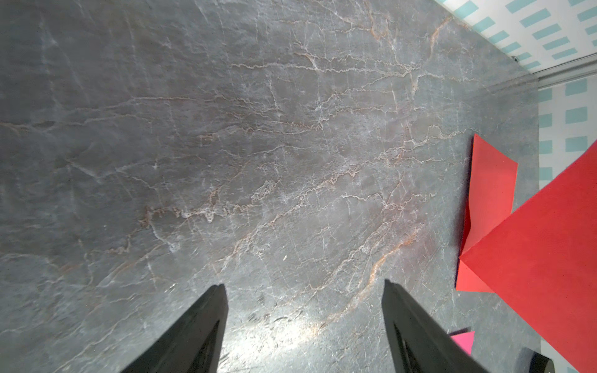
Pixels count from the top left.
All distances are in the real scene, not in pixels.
<question>Measure point <307, 41> to point <234, 143>, straight line.</question>
<answer>0.102 metres</answer>
<question>How far into the scene is point <307, 41>, counting from the camera?</question>
<answer>0.172 metres or so.</answer>
<question>Along the viewing direction, how far away is point <234, 143>?</question>
<answer>0.143 metres.</answer>
<question>From this vantage point, how far off is point <327, 312>?</question>
<answer>The depth is 0.179 metres.</answer>
<question>Need the farther of point <70, 283> and point <253, 17> from the camera.</question>
<answer>Point <253, 17>, by depth.</answer>
<question>need distance point <327, 312> to point <103, 190></question>
<answer>Just about 0.177 metres.</answer>
